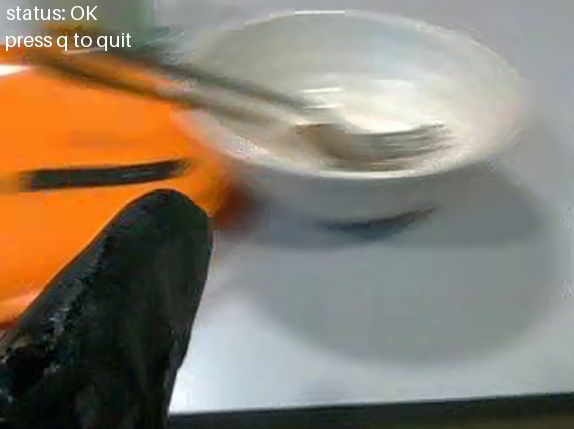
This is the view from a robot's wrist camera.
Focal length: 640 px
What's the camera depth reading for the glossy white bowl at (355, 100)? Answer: 34.2 cm
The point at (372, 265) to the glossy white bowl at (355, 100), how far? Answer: 10.6 cm
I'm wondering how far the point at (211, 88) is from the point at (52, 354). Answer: 25.4 cm
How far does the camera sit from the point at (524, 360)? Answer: 24.2 cm
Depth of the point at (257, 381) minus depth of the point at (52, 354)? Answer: 17.3 cm
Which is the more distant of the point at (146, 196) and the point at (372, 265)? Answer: The point at (372, 265)
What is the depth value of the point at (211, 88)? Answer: 30.9 cm
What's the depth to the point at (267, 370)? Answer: 24.3 cm
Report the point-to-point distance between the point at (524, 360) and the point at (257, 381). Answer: 10.2 cm
